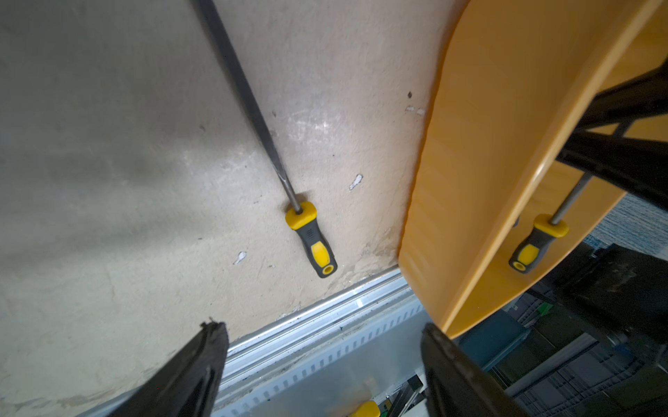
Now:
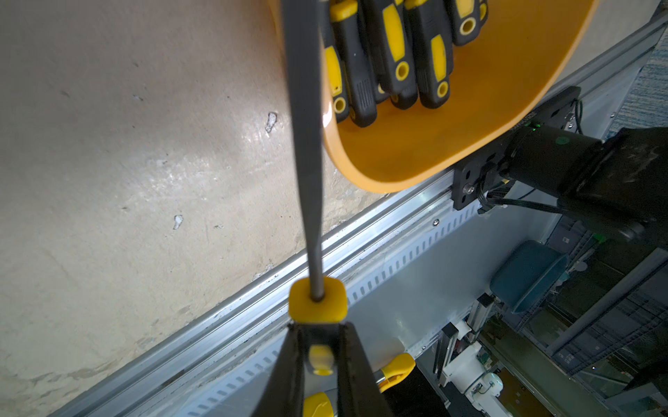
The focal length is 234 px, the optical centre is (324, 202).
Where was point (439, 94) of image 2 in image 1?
moved
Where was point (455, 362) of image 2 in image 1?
[410, 412]
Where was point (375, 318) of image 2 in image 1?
[361, 366]
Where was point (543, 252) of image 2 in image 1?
[510, 325]
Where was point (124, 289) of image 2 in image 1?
[159, 316]
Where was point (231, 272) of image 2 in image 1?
[262, 309]
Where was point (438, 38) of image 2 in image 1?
moved
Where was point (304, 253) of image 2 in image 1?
[329, 300]
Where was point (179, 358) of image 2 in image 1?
hidden
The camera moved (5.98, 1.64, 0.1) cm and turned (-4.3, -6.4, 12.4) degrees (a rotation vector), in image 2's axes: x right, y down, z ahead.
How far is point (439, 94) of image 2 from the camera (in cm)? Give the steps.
Match in image 1: it moved, so can't triangulate
Depth: about 13.8 cm
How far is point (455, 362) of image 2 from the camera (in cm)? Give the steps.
Match in image 1: (410, 412)
Lens distortion: small, but non-square pixels can throw off triangulation
Depth: about 71.3 cm
